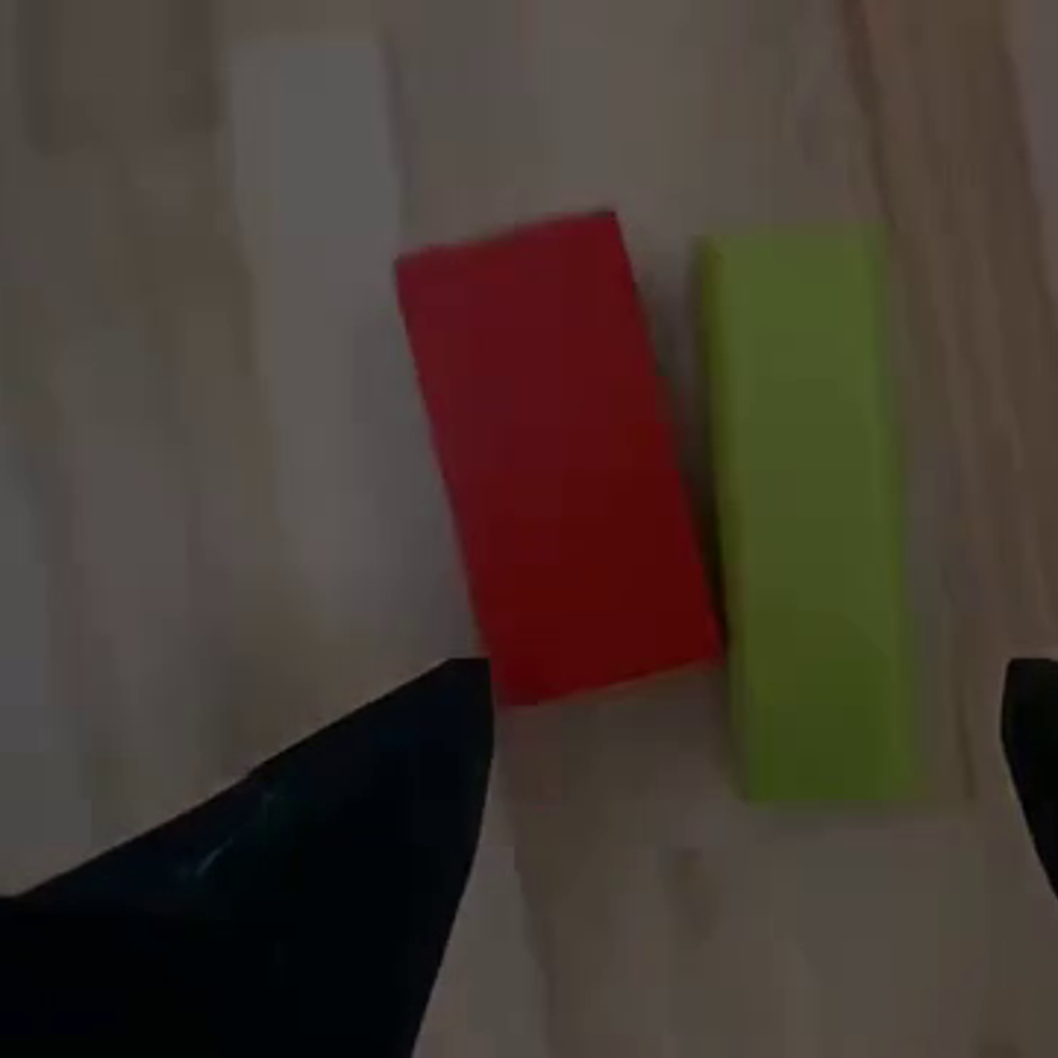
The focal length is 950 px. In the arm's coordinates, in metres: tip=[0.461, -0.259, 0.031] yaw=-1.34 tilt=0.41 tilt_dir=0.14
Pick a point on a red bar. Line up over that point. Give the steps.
Red bar: at (559, 459)
Spot straight below the gripper: (739, 679)
Gap right in the picture ≈ -0.023 m
Gap up in the picture ≈ 0.028 m
Picture right, in the arm's axes = (cos(yaw), sin(yaw)) = (cos(-1.34), sin(-1.34)) = (0.229, -0.973)
Picture up, in the arm's axes = (-sin(yaw), cos(yaw)) = (0.973, 0.229)
Move = gap right × picture right + gap up × picture up = -0.023 × (0.229, -0.973) + 0.028 × (0.973, 0.229) = (0.022, 0.029) m
New position = tip + move = (0.461, -0.259) + (0.022, 0.029) = (0.483, -0.230) m
Distance to move = √(0.022² + 0.029²) = 0.036 m
Already lined up (within 0.02 m)? 0.036 ≥ 0.02, so no
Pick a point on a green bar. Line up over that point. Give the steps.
Green bar: at (812, 506)
Spot straight below the gripper: (739, 679)
Gap right in the picture ≈ 0.009 m
Gap up in the picture ≈ 0.022 m
Picture right, in the arm's axes = (cos(yaw), sin(yaw)) = (cos(-1.34), sin(-1.34)) = (0.229, -0.973)
Picture up, in the arm's axes = (-sin(yaw), cos(yaw)) = (0.973, 0.229)
Move = gap right × picture right + gap up × picture up = 0.009 × (0.229, -0.973) + 0.022 × (0.973, 0.229) = (0.023, -0.004) m
New position = tip + move = (0.461, -0.259) + (0.023, -0.004) = (0.484, -0.263) m
Distance to move = √(0.023² + (-0.004)²) = 0.023 m
Already lined up (within 0.02 m)? 0.023 ≥ 0.02, so no
